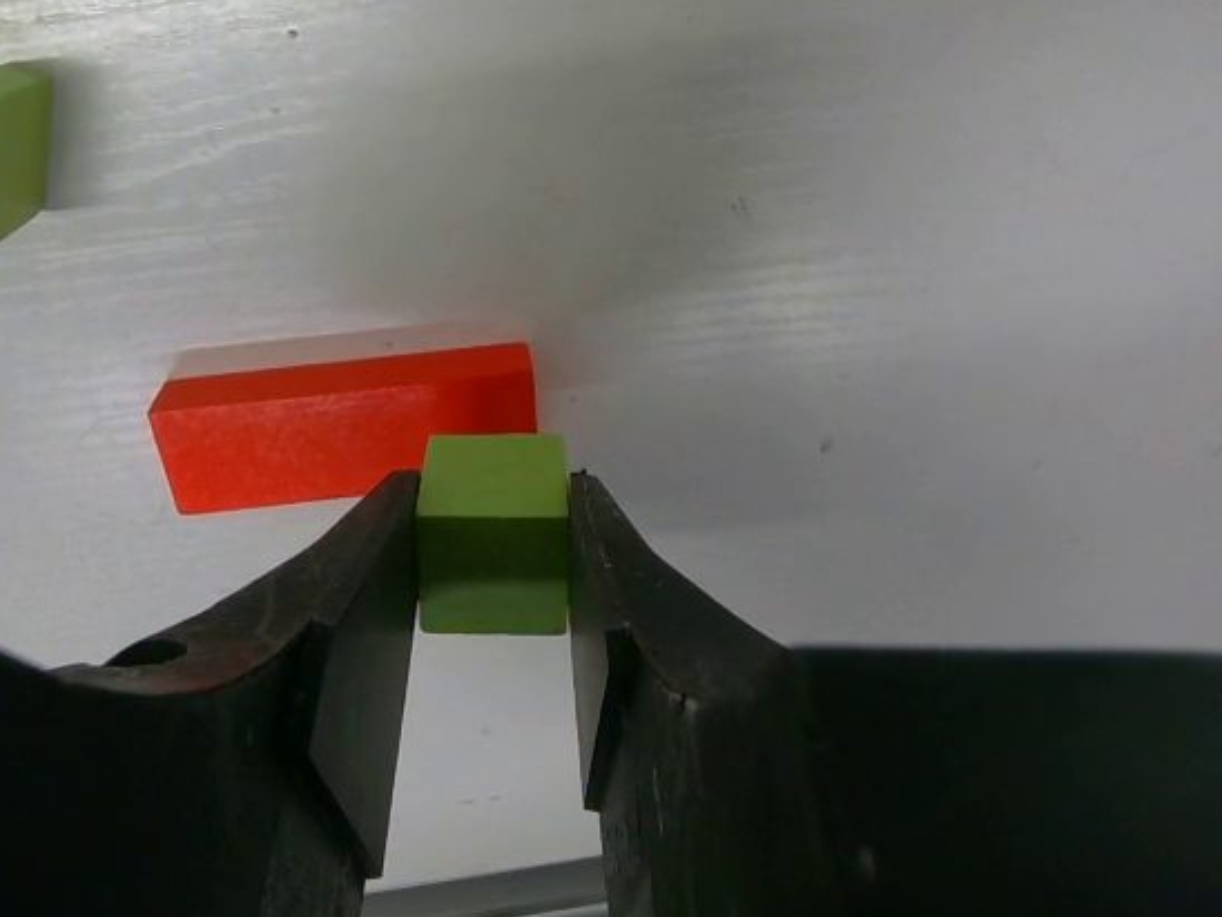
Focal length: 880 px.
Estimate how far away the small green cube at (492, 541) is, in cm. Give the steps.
Physical span ≈ 3.3 cm
Edge pixels: (492, 436), (492, 634)
Span in pixels = 634 − 436 = 198 px
Distance = focal length × physical span / span in pixels = 880 × 3.3 / 198 = 14.7 cm
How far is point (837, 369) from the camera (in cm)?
19.0
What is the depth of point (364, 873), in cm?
10.5
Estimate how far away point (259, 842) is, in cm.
6.6
